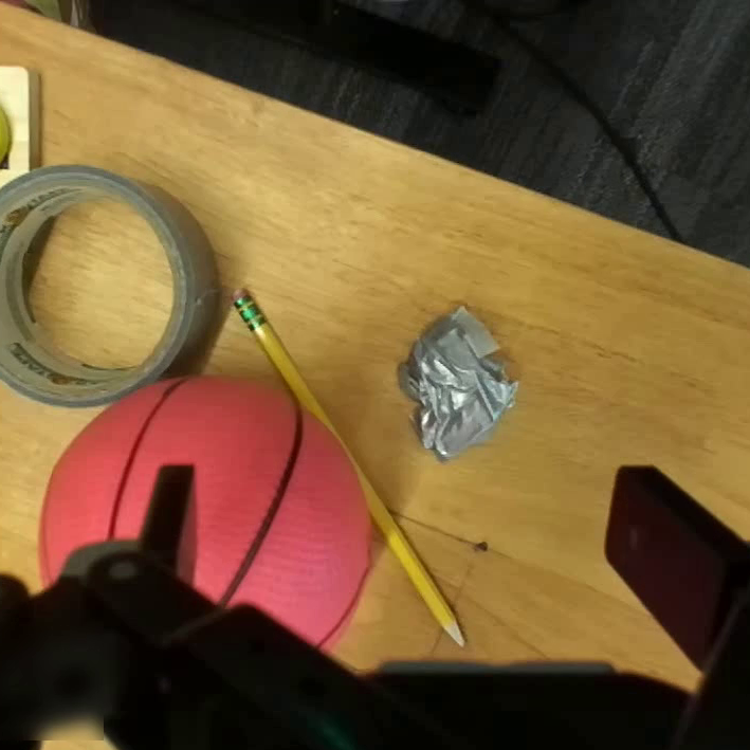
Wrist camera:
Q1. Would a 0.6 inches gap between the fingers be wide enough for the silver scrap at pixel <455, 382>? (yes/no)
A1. No

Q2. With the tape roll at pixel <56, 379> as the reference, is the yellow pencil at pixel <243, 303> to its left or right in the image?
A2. right

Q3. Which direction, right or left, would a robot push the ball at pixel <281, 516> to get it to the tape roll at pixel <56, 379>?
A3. left

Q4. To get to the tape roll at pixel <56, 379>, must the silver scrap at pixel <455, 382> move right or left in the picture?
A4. left

